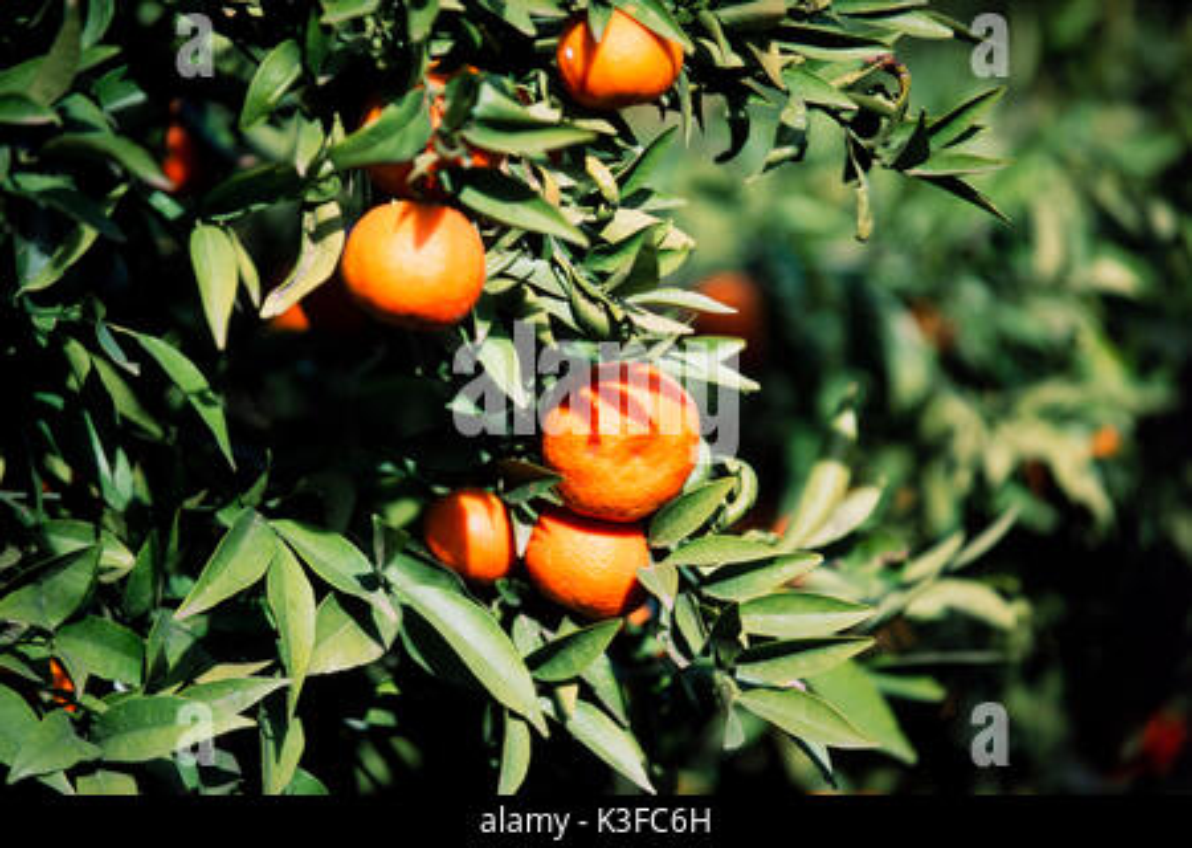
- the ripe mandarin at 621,441 camera depth: 26 in.
- the green leaf at 467,634 distance to camera: 26 in.
- pixel 560,276 or pixel 210,123 in front: Pixel 560,276.
- est. distance the ripe mandarin at 621,441 to the green leaf at 467,634: 4 in.
- pixel 335,197 distance from viewpoint: 26 in.
- Euclidean distance pixel 335,197 to pixel 560,276: 4 in.
